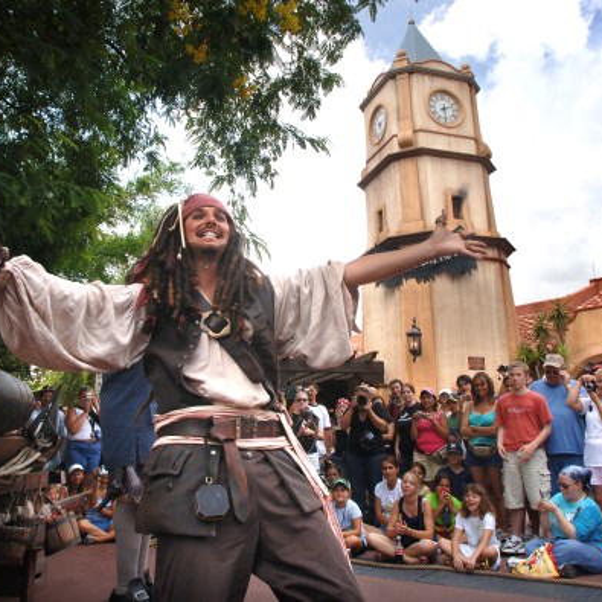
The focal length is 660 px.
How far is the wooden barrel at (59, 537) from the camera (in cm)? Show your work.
Opposite edges: (61, 515), (61, 551)
Real span ≈ 23.6 cm
Span in pixels = 551 - 515 = 36 px
Distance from the camera = focal length * real span / span in pixels = 660 * 23.6 / 36 = 432.7 cm
